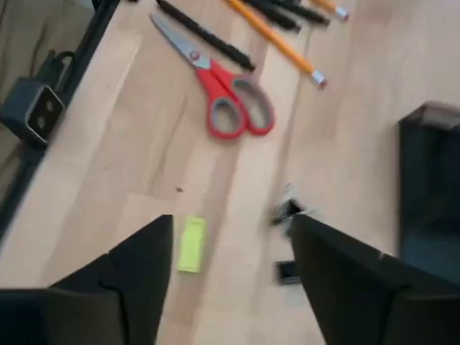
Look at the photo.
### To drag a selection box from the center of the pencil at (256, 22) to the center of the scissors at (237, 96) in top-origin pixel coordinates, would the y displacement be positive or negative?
Positive.

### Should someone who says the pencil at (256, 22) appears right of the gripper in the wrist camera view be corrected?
No.

